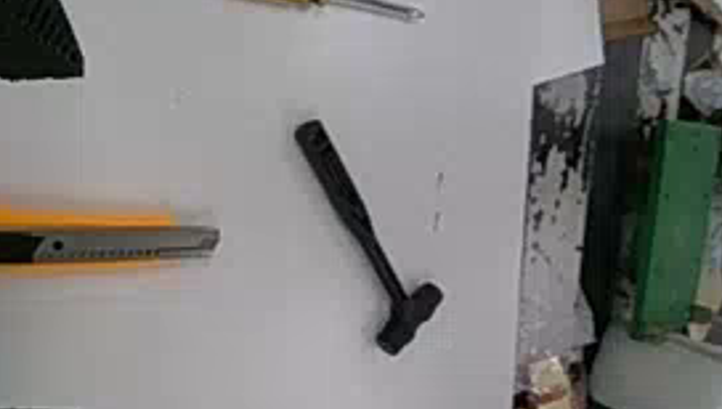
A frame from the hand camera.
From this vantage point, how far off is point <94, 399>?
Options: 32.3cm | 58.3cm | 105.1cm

32.3cm

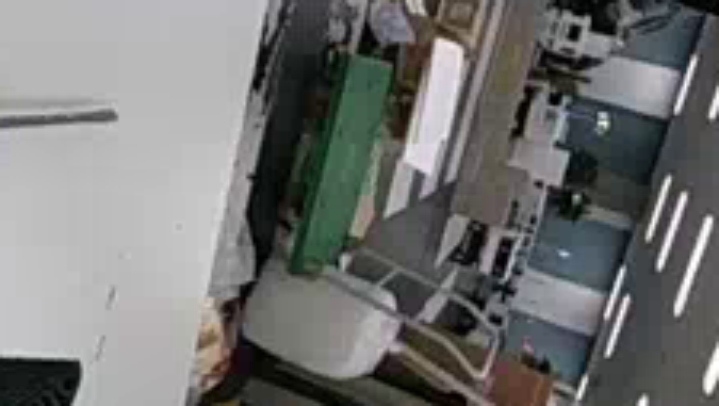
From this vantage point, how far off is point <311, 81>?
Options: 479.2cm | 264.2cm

264.2cm

